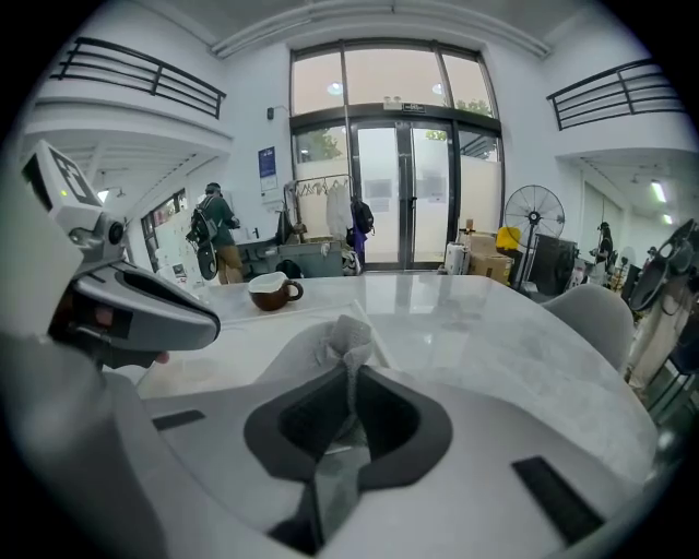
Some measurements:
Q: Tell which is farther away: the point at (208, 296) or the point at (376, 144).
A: the point at (376, 144)
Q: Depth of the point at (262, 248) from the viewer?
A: 7.4 feet
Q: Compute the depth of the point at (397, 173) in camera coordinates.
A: 7.1 feet
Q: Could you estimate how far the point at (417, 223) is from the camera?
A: 7.9 feet
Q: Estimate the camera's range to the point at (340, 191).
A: 6.7 feet
